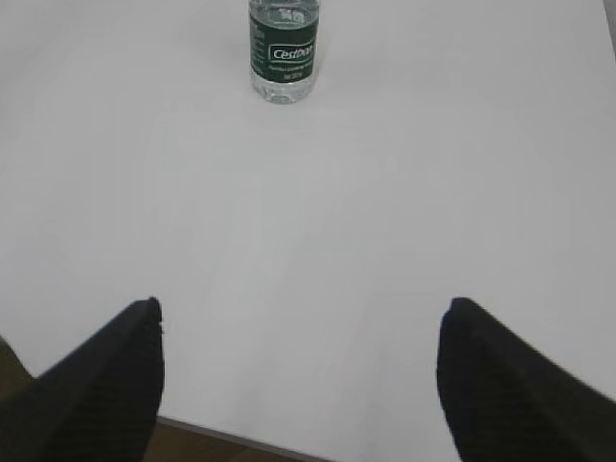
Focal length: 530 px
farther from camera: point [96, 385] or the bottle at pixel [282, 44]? The bottle at pixel [282, 44]
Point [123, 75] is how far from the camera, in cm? 49.7 centimeters
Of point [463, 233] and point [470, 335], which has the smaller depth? Point [470, 335]
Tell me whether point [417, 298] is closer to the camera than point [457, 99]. Yes
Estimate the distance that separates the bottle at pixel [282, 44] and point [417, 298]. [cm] 23.0 centimeters
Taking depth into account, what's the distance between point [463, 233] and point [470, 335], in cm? 32.3 centimeters
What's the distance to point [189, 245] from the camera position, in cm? 39.6 centimeters
